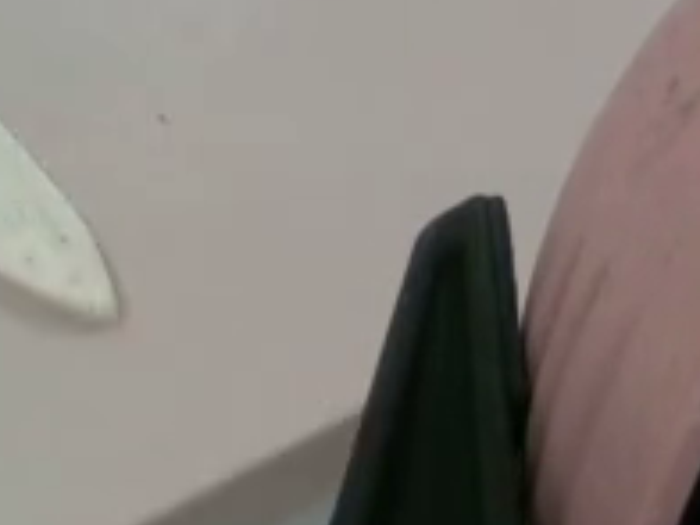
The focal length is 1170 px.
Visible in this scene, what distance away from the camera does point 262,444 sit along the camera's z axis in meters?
0.22

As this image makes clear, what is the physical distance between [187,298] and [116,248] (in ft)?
0.10

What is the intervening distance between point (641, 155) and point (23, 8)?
1.189ft

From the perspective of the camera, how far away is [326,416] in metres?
0.23

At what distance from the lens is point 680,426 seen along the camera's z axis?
0.227 ft

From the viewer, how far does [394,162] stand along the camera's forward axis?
0.30 m

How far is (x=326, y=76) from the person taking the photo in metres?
0.35

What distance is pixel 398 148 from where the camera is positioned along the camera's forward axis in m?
0.31

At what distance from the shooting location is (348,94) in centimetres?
33.5

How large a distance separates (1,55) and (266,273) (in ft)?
0.54

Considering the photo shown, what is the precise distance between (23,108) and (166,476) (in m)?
0.17

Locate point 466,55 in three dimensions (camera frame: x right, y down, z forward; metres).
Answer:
(0.035, -0.061, 0.348)

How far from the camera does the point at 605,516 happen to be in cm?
7.5

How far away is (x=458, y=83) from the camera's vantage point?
0.33 m

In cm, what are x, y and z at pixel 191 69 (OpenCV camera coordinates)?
(-4.7, -5.8, 36.0)

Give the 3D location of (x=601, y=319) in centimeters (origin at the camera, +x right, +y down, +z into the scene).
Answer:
(1.8, 0.4, 8.2)

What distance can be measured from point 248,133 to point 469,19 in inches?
3.49
